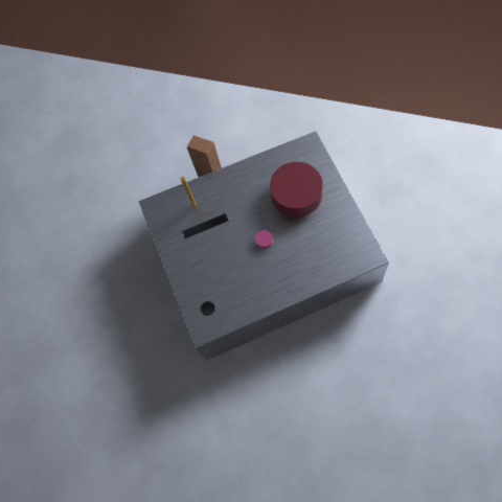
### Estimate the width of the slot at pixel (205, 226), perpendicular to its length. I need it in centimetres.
Roughly 0.9 centimetres.

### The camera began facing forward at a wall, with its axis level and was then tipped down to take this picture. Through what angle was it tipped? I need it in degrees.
Roughly 67 degrees.

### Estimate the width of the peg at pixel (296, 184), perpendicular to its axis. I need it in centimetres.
Roughly 5.0 centimetres.

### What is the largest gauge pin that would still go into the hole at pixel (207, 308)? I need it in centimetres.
Roughly 1.4 centimetres.

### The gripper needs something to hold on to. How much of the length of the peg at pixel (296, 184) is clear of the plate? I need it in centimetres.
Roughly 1.9 centimetres.

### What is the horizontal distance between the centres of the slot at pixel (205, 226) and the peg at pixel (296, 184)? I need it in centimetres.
Roughly 9.3 centimetres.

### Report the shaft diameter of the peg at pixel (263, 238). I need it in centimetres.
Roughly 1.6 centimetres.

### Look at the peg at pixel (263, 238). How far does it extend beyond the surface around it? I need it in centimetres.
Roughly 0.6 centimetres.

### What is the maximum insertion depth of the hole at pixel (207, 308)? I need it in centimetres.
Roughly 1.9 centimetres.

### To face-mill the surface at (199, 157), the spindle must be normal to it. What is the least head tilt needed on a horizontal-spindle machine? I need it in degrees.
Roughly 1 degree.

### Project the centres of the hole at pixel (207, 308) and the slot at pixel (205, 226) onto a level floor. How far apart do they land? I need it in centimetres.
Roughly 8.2 centimetres.

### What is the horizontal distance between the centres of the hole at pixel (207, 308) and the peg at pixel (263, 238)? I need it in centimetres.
Roughly 8.2 centimetres.

